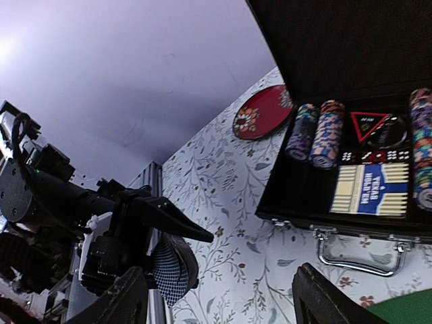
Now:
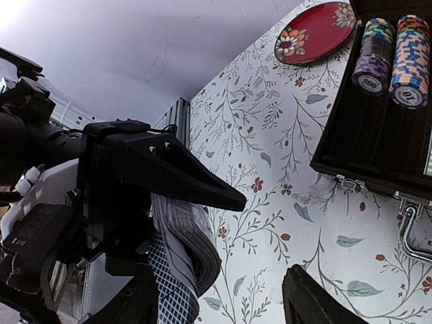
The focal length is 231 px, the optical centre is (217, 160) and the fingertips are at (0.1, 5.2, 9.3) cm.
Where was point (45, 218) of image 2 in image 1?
[107, 242]
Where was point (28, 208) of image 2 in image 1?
[94, 238]
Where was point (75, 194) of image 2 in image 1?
[108, 233]
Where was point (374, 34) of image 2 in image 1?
[302, 117]
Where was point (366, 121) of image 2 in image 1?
[295, 181]
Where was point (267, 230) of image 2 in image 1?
[228, 262]
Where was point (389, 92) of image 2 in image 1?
[309, 160]
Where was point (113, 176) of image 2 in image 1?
[138, 221]
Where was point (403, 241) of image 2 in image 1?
[320, 256]
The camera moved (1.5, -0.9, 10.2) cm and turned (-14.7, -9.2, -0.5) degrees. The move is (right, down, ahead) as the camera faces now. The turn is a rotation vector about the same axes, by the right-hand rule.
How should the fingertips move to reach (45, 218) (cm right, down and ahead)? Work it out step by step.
Same point in image 1: (107, 242)
Lens distortion: too large to triangulate
Depth ≈ 7.7 cm
Right of the camera ≈ -7.3 cm
Down from the camera ≈ 2.5 cm
Offset = (right, down, depth) - fingertips = (-7.3, 2.5, 7.7) - (0.1, 5.2, 9.3) = (-7.4, -2.7, -1.6) cm
Would closing now pinch that exact spot? no
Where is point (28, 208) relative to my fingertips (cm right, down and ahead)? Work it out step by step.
Same point in image 1: (94, 238)
Lens distortion: too large to triangulate
Depth ≈ 7.9 cm
Right of the camera ≈ -8.6 cm
Down from the camera ≈ 2.2 cm
Offset = (right, down, depth) - fingertips = (-8.6, 2.2, 7.9) - (0.1, 5.2, 9.3) = (-8.7, -3.0, -1.4) cm
Would closing now pinch that exact spot? no
